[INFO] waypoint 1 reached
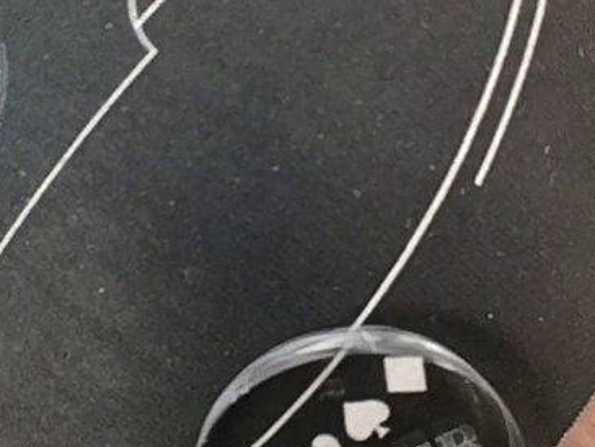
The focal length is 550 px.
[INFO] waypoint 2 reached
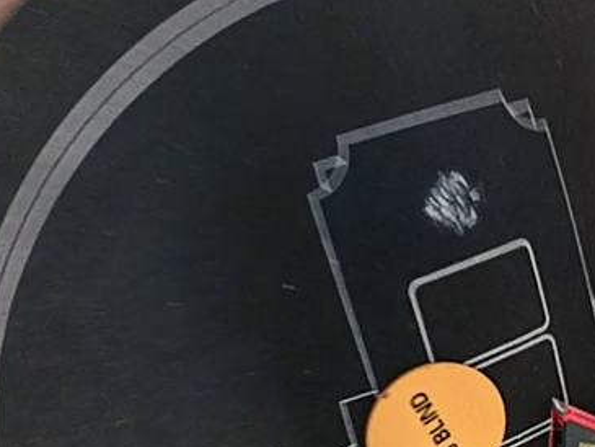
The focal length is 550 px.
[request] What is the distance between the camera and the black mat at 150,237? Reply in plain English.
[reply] I'd estimate 16.5 cm.
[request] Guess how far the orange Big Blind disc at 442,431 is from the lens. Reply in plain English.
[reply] That's 17.1 cm.
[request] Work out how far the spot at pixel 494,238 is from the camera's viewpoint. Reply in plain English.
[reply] Approximately 17.6 cm.
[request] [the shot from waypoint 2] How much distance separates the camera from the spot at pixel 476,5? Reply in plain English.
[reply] I'd estimate 17.4 cm.
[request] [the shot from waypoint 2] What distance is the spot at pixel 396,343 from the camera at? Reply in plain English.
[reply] 17.3 cm, roughly.
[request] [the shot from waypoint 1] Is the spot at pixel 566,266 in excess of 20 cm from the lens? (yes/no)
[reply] No
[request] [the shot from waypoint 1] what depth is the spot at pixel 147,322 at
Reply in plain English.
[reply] Roughly 9.4 cm from the viewpoint.
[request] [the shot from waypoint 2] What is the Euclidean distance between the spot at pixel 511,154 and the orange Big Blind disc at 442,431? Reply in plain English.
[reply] 9.6 cm or so.
